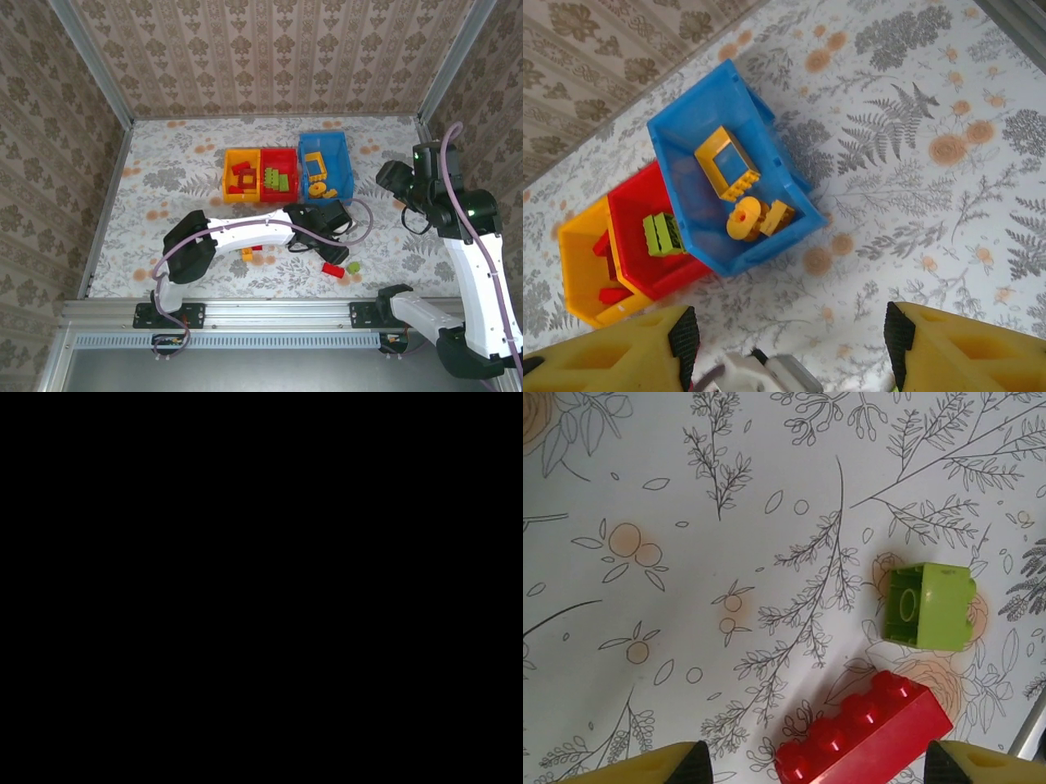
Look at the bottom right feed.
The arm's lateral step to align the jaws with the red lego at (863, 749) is 17 millimeters right.
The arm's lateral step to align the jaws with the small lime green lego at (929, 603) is 41 millimeters right.
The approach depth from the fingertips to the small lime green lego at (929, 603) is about 69 millimeters.
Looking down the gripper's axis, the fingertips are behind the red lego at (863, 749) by 43 millimeters.
